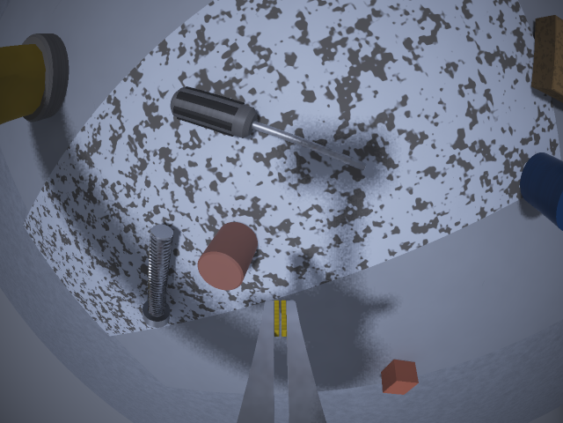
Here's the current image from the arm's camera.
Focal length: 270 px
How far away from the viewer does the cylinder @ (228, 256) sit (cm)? 16.9cm
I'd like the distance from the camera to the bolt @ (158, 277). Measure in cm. 22.1cm
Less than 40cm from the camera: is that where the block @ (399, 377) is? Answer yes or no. Yes
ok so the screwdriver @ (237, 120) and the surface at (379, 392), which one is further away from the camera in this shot The surface at (379, 392)
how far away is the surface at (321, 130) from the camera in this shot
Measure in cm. 16.7cm
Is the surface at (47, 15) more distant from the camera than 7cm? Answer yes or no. Yes
